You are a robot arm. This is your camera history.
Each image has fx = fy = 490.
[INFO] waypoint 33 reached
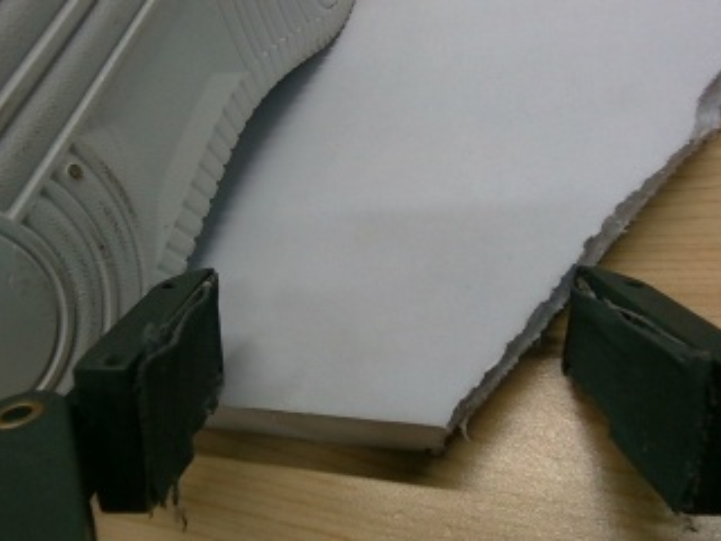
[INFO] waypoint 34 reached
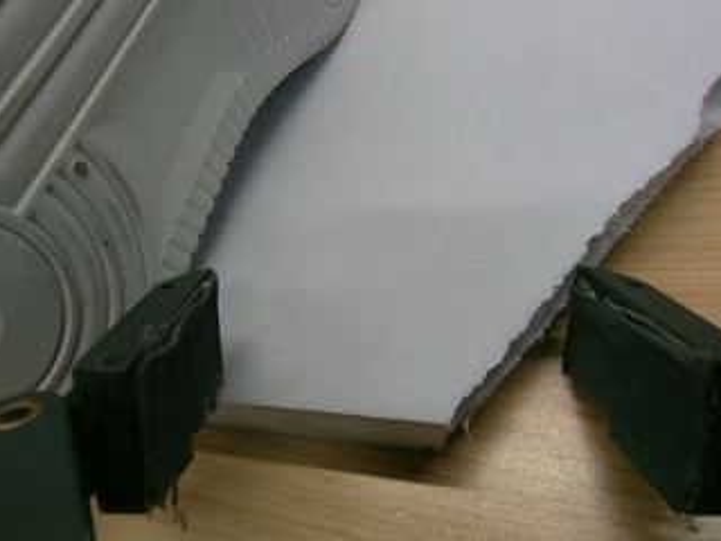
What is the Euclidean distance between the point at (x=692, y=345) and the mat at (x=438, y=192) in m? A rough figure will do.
0.07 meters.

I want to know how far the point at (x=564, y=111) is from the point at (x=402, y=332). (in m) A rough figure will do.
0.07 meters.

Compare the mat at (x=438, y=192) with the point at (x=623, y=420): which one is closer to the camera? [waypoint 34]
The point at (x=623, y=420).

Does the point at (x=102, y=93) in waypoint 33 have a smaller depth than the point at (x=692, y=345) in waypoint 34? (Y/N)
N.

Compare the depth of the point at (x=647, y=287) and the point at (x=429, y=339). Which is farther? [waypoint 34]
The point at (x=429, y=339).

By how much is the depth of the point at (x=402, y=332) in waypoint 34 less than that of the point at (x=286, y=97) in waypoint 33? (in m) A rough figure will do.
0.06 meters.

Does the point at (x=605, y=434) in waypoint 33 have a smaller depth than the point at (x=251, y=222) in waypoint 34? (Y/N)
Y.

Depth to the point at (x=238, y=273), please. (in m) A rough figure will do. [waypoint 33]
0.13 meters.

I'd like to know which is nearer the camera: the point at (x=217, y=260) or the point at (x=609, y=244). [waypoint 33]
The point at (x=609, y=244).

